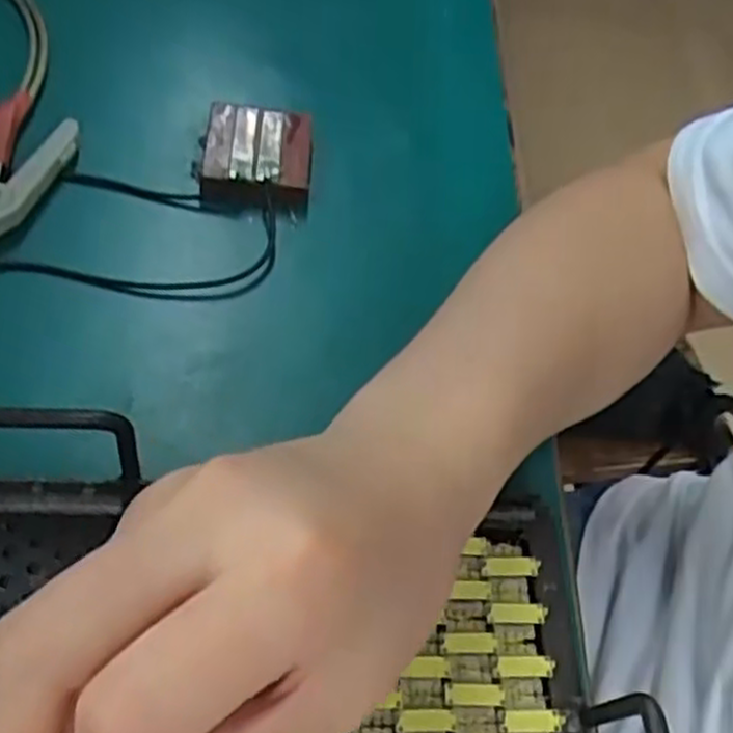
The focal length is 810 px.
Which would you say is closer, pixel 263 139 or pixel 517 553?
pixel 517 553

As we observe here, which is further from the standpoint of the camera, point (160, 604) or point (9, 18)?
point (9, 18)

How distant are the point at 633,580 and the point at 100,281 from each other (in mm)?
309

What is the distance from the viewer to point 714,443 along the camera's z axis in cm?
73.5

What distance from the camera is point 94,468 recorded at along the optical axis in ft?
0.885

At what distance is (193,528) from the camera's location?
153 millimetres

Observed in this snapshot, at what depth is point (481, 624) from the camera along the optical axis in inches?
10.65

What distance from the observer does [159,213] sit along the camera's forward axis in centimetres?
35.8

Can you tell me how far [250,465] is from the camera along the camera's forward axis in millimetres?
166

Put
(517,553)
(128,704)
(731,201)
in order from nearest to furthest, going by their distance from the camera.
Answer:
(128,704)
(517,553)
(731,201)

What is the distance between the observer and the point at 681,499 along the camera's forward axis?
18.55 inches

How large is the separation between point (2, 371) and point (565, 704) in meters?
0.246

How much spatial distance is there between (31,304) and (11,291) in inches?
0.40

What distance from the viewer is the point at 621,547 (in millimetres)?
447

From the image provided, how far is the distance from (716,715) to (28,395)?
33.0 cm

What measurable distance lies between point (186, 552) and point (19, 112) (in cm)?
28.6

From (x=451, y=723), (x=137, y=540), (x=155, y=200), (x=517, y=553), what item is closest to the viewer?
(x=137, y=540)

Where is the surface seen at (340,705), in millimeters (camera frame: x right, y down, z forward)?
(-6, 75, 175)

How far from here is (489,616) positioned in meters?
0.271

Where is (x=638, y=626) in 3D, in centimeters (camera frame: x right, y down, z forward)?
(14.0, 13.5, 42.3)

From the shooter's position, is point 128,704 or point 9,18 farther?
point 9,18

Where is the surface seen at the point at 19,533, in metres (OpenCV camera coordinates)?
(-0.120, 0.058, 0.270)

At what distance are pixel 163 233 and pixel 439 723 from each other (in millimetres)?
227
